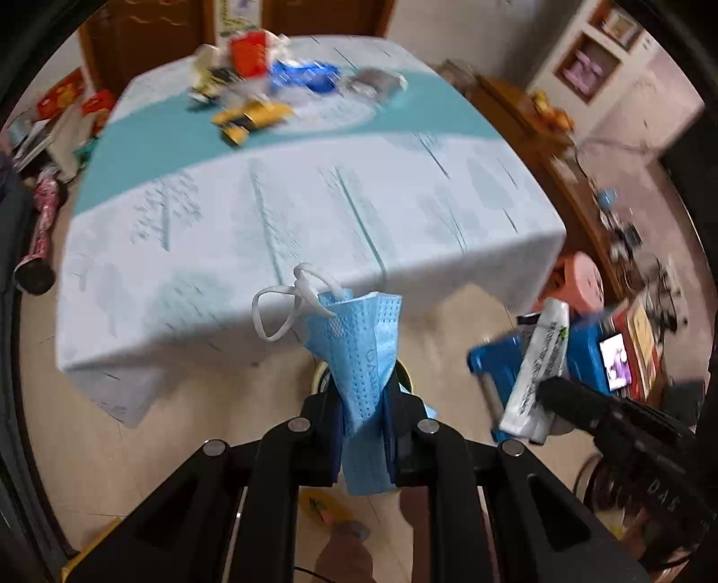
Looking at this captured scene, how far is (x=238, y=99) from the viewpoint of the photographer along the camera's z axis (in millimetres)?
245

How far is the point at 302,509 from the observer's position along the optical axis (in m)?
0.66

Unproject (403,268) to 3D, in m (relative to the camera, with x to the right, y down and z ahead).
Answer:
(0.040, -0.031, 0.243)

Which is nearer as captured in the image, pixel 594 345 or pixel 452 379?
pixel 594 345

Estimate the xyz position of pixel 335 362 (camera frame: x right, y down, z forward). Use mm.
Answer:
(-8, 19, 91)

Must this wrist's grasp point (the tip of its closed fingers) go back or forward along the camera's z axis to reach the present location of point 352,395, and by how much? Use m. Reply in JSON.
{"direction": "back", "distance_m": 0.041}

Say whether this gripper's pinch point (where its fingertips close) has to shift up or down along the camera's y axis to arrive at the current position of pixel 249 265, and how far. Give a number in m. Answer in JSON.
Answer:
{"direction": "up", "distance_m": 0.067}

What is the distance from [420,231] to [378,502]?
837 millimetres

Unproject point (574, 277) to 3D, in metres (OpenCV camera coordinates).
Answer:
(0.809, -0.099, 0.798)

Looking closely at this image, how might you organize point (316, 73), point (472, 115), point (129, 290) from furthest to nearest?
point (472, 115) → point (316, 73) → point (129, 290)

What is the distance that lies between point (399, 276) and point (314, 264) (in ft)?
0.25

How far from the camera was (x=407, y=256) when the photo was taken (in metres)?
0.24

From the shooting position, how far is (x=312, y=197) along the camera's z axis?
249mm

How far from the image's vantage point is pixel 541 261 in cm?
37.8

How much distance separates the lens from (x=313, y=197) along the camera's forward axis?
24.9cm

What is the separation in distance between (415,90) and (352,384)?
492 mm

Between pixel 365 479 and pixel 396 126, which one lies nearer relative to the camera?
pixel 365 479

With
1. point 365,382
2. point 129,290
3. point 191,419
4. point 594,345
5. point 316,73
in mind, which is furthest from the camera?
point 191,419

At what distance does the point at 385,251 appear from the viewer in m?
0.24

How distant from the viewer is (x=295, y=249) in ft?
0.75

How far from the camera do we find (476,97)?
103.6cm

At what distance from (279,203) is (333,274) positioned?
89 millimetres

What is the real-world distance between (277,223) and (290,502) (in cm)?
22.6

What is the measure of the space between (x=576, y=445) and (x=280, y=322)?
1.38 m

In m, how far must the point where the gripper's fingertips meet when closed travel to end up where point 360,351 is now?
0.05

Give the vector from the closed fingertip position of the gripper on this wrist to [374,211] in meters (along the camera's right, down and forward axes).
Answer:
(0.016, -0.124, 0.125)
